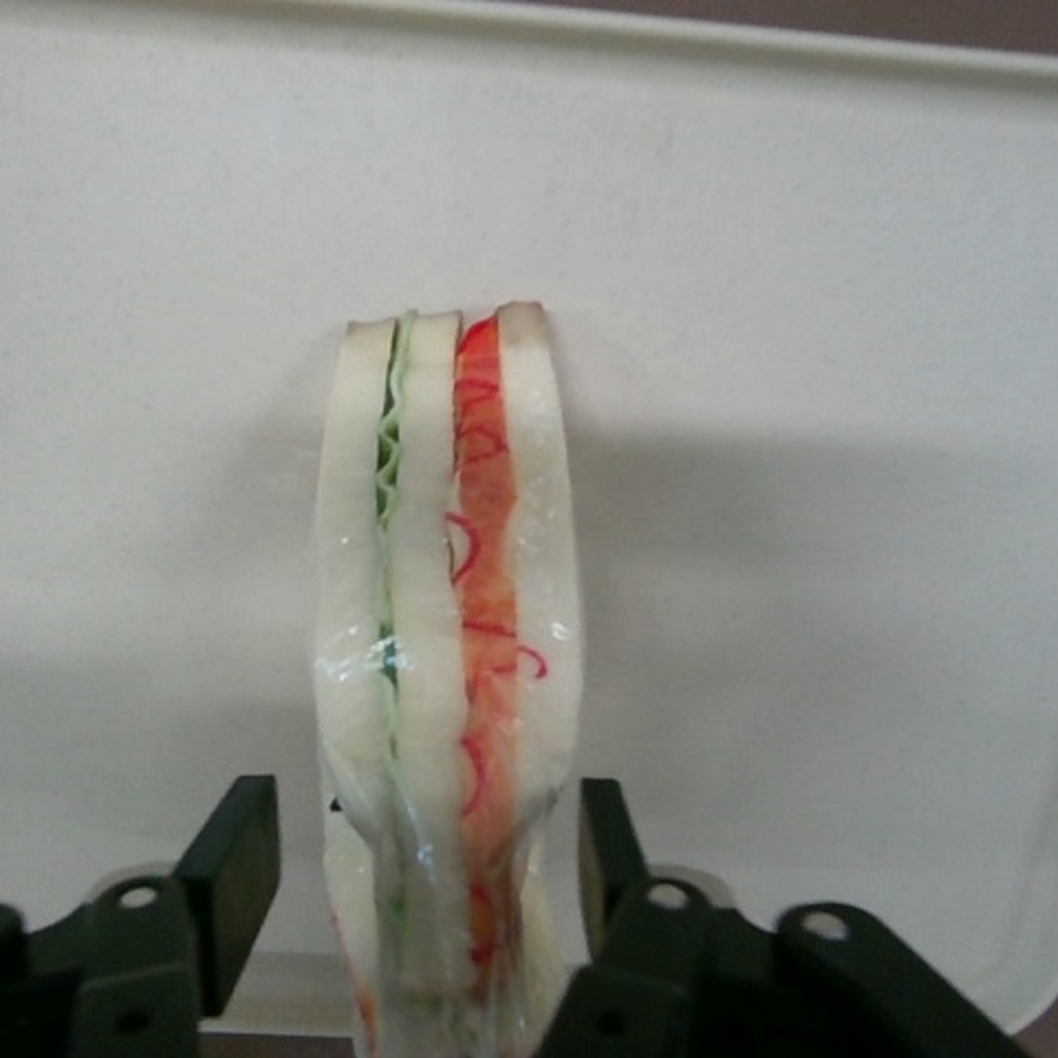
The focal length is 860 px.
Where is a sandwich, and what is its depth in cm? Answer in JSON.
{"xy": [446, 664], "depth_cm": 14.9}
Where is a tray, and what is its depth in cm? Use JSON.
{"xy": [51, 333], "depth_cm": 19.8}
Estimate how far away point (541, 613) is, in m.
0.15
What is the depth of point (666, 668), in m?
0.23
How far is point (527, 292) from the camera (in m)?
0.20
